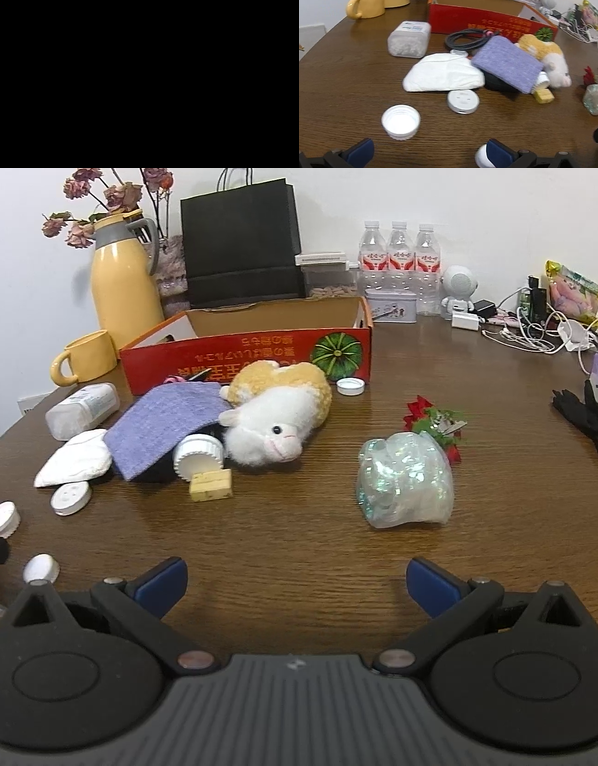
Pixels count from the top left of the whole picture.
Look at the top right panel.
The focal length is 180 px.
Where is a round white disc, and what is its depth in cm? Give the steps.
Position in the image: (463, 101)
Opposite edges: (447, 102), (479, 102)
Apparent size = 479 - 447 = 32 px
Physical size ≈ 4.3 cm
Distance from the camera = focal length · physical size / apparent size = 180 · 4.3 / 32 = 24.2 cm
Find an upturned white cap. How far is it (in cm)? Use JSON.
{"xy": [400, 121], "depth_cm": 19.1}
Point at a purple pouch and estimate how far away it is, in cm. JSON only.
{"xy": [506, 65], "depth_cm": 24.1}
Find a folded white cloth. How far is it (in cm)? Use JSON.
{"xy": [443, 76], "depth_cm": 25.0}
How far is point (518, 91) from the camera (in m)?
0.259
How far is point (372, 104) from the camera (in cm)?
22.7
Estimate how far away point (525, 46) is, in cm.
30.2
